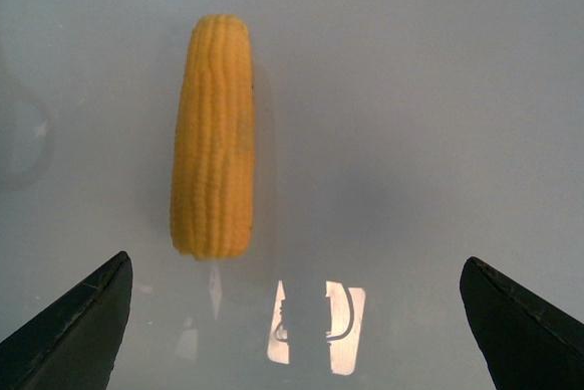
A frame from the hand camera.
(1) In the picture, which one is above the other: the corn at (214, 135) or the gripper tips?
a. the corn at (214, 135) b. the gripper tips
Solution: a. the corn at (214, 135)
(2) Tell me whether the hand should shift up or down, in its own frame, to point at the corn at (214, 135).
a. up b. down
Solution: b. down
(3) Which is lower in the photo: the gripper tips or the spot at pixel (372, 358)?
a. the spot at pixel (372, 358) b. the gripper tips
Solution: a. the spot at pixel (372, 358)
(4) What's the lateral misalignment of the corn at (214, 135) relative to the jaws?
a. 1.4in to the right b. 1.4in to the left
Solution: b. 1.4in to the left
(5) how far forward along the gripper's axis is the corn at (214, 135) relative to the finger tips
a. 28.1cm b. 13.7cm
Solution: b. 13.7cm
